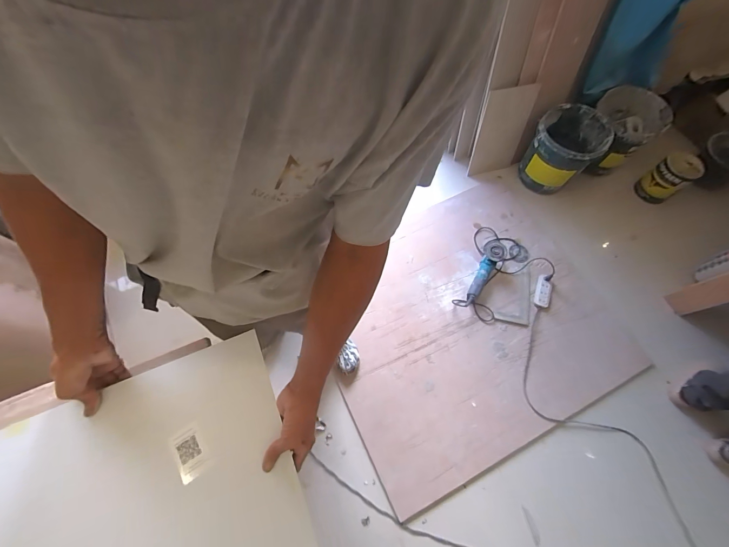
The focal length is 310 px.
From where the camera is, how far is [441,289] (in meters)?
1.44

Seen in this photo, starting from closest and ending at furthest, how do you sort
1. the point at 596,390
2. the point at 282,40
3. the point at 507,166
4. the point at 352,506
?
the point at 282,40, the point at 352,506, the point at 596,390, the point at 507,166

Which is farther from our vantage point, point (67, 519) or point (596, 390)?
point (596, 390)

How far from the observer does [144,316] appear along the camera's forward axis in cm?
129.4

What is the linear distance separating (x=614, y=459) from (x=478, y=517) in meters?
0.57

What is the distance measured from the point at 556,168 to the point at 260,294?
1.45 m

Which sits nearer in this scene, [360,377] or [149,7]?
[149,7]

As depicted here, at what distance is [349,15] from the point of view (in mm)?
173

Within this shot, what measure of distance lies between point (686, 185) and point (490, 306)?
4.070ft

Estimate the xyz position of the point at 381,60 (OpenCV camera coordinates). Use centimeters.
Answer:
(1.1, -13.4, 19.7)

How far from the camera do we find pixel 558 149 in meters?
1.34

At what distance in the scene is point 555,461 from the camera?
3.905 ft

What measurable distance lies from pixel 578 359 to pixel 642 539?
2.017 feet

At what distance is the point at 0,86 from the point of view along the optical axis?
176mm

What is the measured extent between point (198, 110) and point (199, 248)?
0.15m

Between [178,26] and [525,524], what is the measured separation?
5.090ft

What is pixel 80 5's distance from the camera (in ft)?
0.47

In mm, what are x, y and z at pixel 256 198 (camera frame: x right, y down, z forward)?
(-100, -69, 291)

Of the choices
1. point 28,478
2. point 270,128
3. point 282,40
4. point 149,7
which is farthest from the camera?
point 28,478

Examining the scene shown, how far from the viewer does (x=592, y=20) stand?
4.081 ft

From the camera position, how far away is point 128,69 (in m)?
0.17

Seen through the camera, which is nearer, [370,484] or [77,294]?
[77,294]

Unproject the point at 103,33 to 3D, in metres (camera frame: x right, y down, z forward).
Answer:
(-0.127, -0.117, 0.153)
